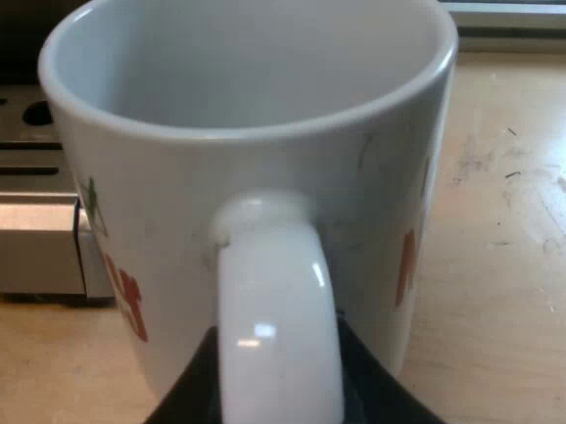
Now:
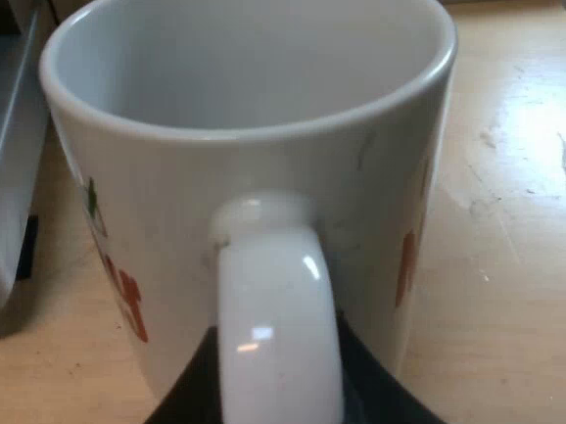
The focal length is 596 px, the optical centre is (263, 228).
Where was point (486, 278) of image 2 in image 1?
[552, 310]
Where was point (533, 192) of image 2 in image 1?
out of view
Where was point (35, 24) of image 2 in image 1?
hidden
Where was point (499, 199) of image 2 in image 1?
out of view
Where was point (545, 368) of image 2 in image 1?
out of view
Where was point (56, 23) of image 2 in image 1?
hidden
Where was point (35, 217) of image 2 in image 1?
hidden
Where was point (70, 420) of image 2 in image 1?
hidden
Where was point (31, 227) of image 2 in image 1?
hidden
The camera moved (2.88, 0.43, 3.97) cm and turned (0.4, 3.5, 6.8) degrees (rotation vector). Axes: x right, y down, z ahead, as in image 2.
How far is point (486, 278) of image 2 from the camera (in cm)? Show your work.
In image 1: (552, 310)
Lens distortion: small
Corrected for the turn = (552, 310) rotated by (-0.4, -3.5, -6.8) degrees = (516, 280)
Parallax in x = 516 - 486 = 30 px
Pixels from centre = 516 - 263 = 253 px
Depth = (focal length × move right - pixels from centre × move ahead) / parallax = (596 × 2.88 - 253 × 3.97) / 30 = (1716.48 - 1004.41) / 30 = 712.07 / 30 = 23.7 cm
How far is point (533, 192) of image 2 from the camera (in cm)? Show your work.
In image 1: out of view, so can't triangulate
Depth ≈ 27.2 cm
